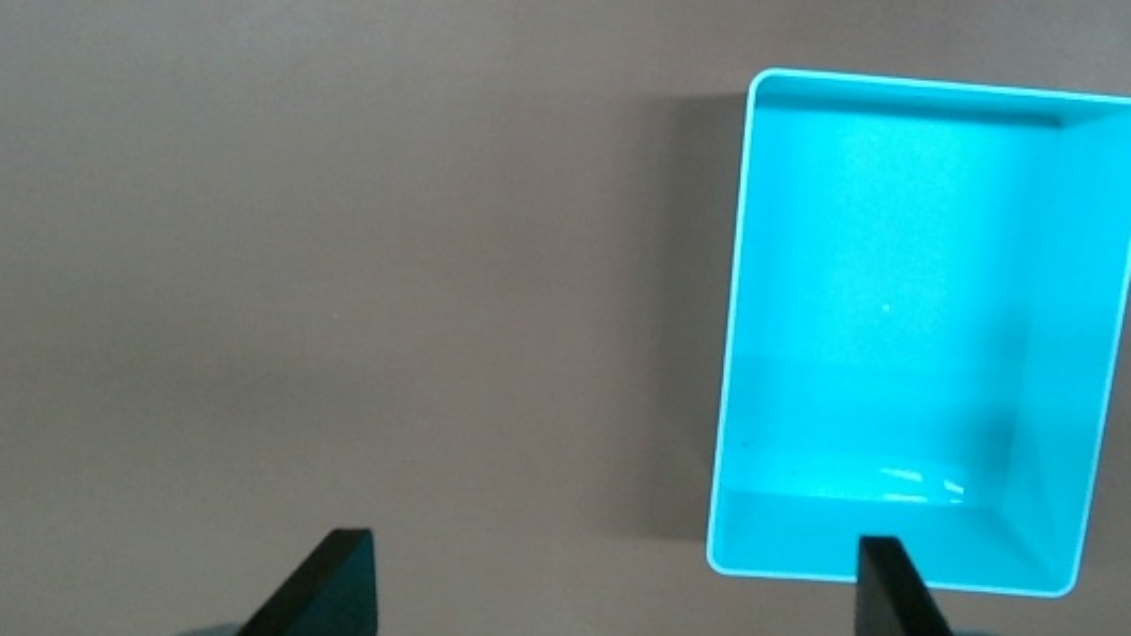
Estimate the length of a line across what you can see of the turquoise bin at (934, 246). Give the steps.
Physical size ≈ 24.3 cm
Edges: (728, 317), (1116, 353)
Size in pixels = √((1116 − 728)² + (353 − 317)²) = 390 px
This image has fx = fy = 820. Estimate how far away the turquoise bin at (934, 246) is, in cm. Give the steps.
Distance from the camera = focal length × physical size ÷ size in pixels = 820 × 24.3 ÷ 390 = 51.1 cm
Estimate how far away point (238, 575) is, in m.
0.606
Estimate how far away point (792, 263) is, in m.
0.565
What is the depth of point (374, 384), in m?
0.581
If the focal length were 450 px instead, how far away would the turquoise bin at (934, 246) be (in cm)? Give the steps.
Distance from the camera = focal length × physical size ÷ size in pixels = 450 × 24.3 ÷ 390 = 28.0 cm
